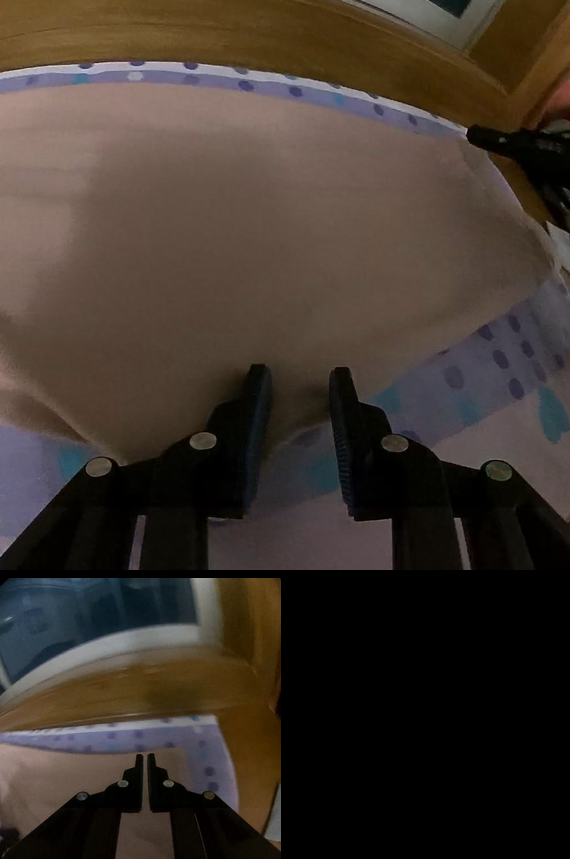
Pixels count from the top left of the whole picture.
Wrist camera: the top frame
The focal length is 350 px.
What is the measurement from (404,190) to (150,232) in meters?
0.166

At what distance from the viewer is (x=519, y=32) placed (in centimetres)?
30.3

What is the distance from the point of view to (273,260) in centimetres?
15.5

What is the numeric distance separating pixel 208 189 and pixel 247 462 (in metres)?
0.132

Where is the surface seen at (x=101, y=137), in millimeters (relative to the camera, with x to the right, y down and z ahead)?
(-105, -84, 164)

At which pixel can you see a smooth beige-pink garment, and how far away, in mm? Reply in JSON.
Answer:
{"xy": [202, 224], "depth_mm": 153}

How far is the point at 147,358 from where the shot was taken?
115 mm

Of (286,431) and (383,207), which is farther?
(383,207)

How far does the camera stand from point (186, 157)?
173 millimetres

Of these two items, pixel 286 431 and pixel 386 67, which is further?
pixel 386 67

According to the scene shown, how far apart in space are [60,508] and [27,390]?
0.186 feet

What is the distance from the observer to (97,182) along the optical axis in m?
0.147

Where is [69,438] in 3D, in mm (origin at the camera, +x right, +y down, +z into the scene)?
(-73, 51, 91)

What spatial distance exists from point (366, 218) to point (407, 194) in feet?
0.174

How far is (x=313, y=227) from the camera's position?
0.174 m

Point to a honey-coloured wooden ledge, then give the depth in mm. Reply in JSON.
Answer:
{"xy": [168, 32], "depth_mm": 213}

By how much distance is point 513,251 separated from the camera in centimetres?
22.8

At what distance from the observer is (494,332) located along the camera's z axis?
17.9 cm

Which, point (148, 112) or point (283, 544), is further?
point (148, 112)
